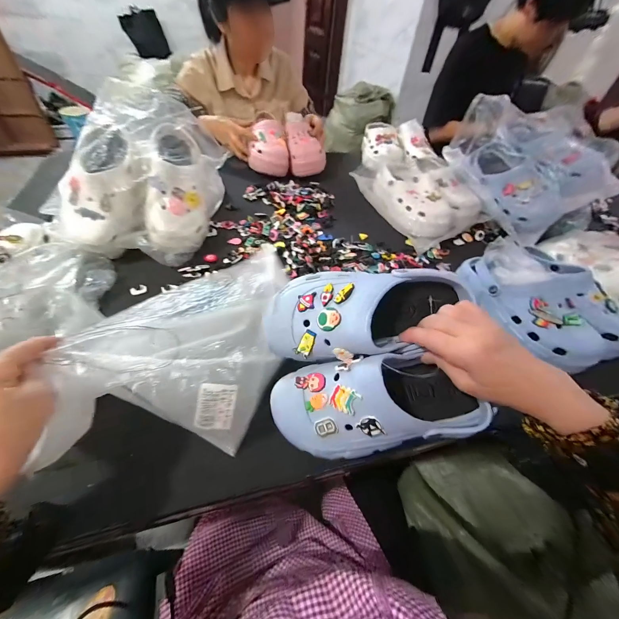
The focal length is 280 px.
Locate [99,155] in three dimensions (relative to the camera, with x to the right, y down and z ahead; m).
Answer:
(-0.358, -0.263, 0.469)

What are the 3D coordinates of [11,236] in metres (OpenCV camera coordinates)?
(-0.469, -0.115, 0.433)

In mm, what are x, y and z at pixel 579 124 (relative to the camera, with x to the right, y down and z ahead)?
(1588, -1092, 1619)

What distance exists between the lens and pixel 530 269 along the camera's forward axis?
47.9 centimetres

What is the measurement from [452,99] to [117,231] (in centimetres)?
148.1

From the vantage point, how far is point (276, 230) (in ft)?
2.094

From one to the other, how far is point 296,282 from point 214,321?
10.9 cm

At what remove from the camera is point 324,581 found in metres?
0.283

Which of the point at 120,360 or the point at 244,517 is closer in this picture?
the point at 120,360

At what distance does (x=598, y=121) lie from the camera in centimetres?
182.5

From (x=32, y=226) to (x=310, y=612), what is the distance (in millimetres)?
675

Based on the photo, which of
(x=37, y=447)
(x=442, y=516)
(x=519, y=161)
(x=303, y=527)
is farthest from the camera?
(x=519, y=161)

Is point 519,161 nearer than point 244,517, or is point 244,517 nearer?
point 244,517

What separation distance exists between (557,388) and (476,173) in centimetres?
65.8

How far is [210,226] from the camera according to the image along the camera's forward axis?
64.9cm

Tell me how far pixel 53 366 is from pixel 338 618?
0.365 meters

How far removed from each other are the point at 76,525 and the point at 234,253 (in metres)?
0.474

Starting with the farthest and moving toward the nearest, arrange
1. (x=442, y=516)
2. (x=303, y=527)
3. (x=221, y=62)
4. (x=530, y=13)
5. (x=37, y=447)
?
1. (x=530, y=13)
2. (x=221, y=62)
3. (x=303, y=527)
4. (x=442, y=516)
5. (x=37, y=447)

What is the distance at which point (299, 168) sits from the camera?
0.834 m

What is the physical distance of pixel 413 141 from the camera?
36.50 inches

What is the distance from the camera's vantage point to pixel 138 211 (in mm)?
548

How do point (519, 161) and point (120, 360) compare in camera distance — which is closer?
point (120, 360)

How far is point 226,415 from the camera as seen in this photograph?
315 mm
